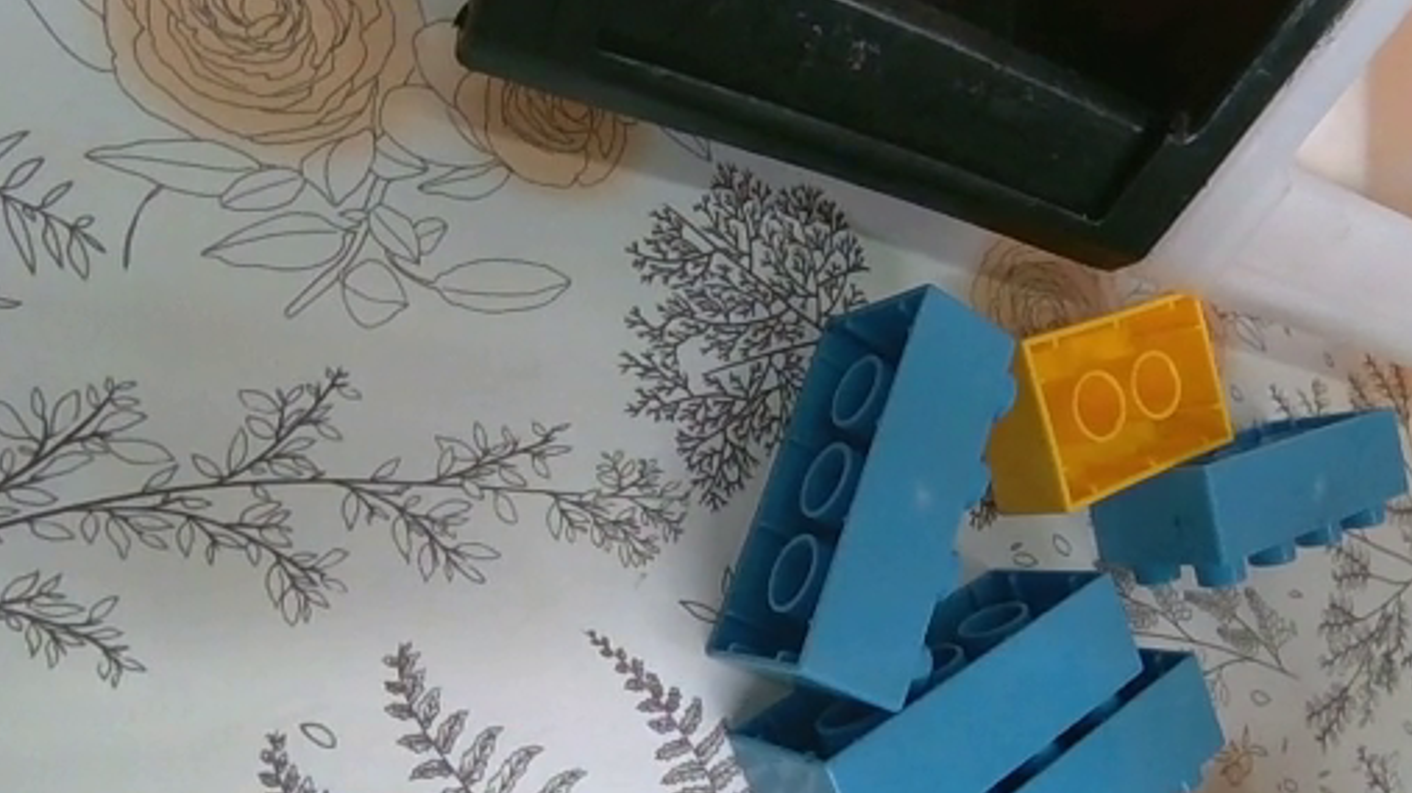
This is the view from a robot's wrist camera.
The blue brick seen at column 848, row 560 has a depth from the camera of 15.8 cm.
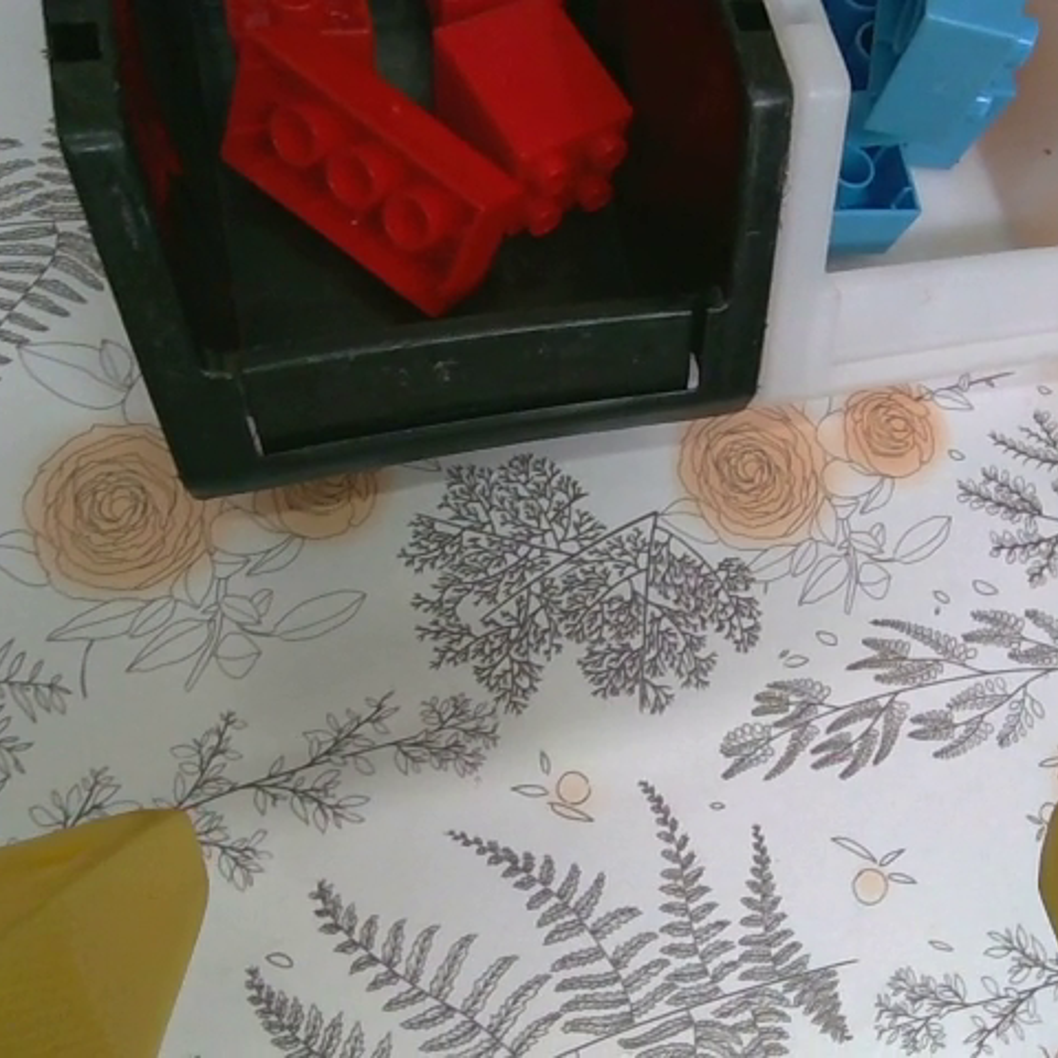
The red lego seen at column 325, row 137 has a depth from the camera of 18.7 cm.
